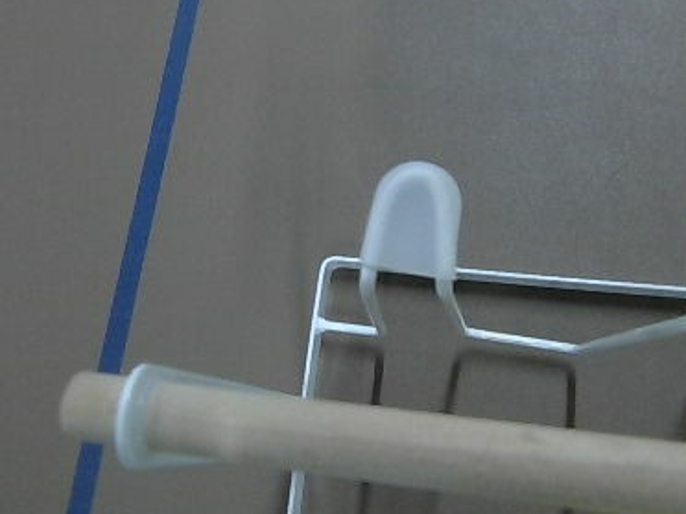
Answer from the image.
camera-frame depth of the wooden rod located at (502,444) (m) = 0.15
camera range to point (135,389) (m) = 0.17
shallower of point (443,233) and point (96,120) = point (443,233)
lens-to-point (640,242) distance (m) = 0.33
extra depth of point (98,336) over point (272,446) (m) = 0.20
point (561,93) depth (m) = 0.35
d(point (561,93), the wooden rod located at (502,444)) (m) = 0.23
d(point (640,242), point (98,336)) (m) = 0.22
